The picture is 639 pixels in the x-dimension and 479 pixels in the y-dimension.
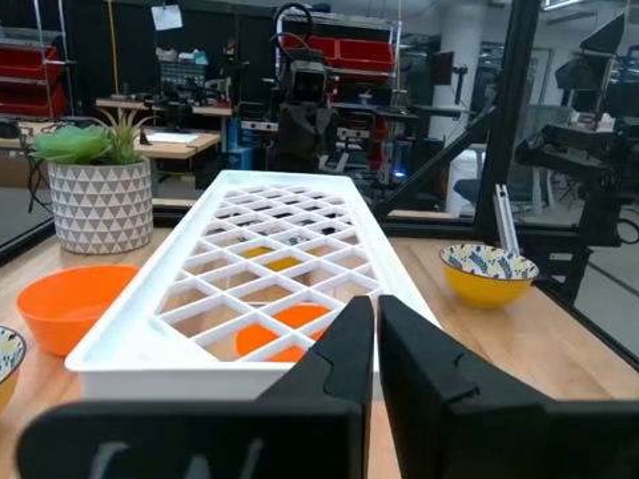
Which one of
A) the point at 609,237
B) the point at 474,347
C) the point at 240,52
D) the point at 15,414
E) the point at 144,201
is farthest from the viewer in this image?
the point at 240,52

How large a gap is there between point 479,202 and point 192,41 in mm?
4819

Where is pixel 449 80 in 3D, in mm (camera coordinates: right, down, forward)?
(1067, -1304, 3491)

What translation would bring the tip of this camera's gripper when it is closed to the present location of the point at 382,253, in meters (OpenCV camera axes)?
(0.025, -0.011, 0.163)

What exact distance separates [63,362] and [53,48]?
5.318 metres

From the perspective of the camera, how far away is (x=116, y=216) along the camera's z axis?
61.7 cm

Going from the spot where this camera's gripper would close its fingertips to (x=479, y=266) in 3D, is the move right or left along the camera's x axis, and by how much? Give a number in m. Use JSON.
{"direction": "right", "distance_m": 0.200}

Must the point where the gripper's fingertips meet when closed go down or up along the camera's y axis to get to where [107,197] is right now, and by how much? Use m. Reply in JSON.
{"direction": "up", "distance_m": 0.078}

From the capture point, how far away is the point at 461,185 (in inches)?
130.98

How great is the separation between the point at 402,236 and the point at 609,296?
7.984 ft

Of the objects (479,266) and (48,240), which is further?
(48,240)

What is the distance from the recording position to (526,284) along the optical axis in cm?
49.2

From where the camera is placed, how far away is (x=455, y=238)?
0.795 metres

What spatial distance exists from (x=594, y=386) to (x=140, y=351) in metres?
0.410

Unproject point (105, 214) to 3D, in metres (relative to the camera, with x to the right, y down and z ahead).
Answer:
(-0.296, -0.034, 0.610)

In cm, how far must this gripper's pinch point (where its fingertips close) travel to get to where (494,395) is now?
5.1

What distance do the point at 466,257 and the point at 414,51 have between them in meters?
4.469

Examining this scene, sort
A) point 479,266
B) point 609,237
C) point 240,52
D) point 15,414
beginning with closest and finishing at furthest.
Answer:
point 15,414 → point 479,266 → point 609,237 → point 240,52

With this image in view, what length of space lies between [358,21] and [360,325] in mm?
4978

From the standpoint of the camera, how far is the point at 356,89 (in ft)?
15.182

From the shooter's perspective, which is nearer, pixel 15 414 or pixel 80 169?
pixel 15 414

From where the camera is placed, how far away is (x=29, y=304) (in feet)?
1.337

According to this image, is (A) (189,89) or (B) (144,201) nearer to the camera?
(B) (144,201)

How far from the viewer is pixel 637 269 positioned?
2.962 metres

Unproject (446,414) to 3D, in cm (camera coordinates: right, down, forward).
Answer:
(1.8, 2.5, 5.9)

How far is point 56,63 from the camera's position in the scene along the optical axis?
4.576 metres

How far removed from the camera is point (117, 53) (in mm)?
4782
